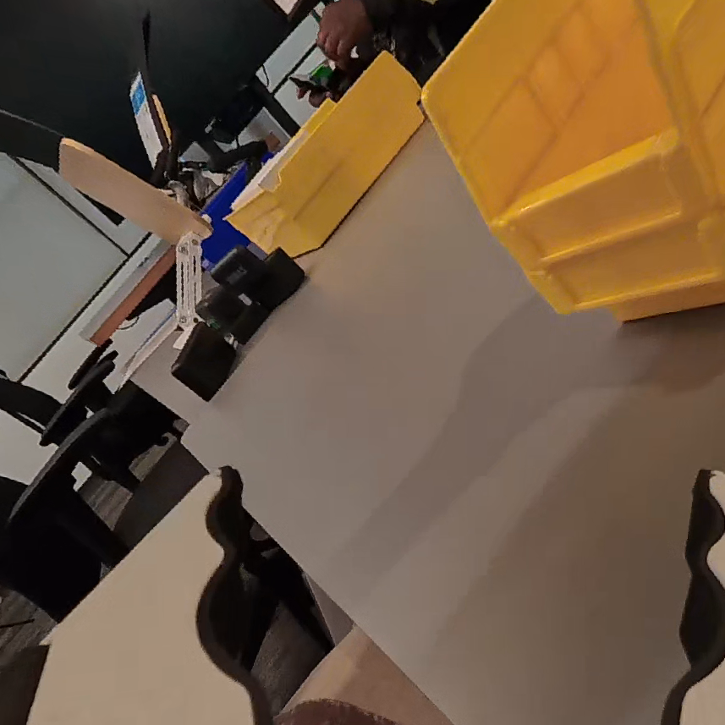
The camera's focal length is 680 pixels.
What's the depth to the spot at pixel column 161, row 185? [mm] 2333 mm
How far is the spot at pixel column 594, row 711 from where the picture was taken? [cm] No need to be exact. 18 cm
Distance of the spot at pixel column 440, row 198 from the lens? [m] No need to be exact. 0.72 m
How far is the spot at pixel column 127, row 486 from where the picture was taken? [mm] 1751 mm
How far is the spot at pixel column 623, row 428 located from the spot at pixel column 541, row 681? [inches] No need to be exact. 4 in
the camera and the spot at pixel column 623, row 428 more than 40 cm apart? No
